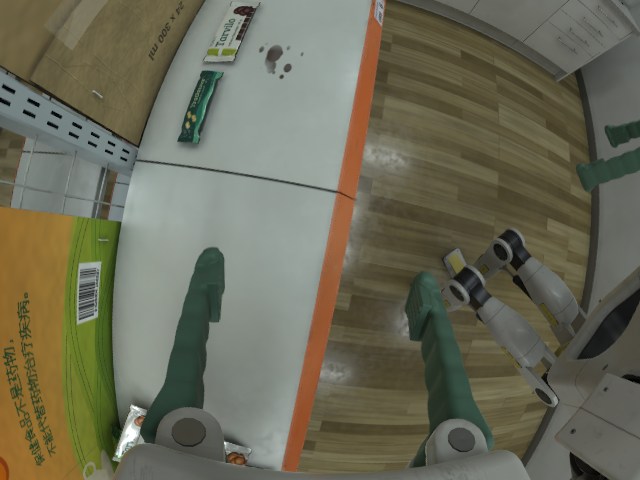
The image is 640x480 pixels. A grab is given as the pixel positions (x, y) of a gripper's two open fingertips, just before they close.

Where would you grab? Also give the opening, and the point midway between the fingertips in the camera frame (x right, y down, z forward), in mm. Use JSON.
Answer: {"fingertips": [[185, 104], [219, 106]], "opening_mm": 50, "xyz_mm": [-152, -174, 305]}

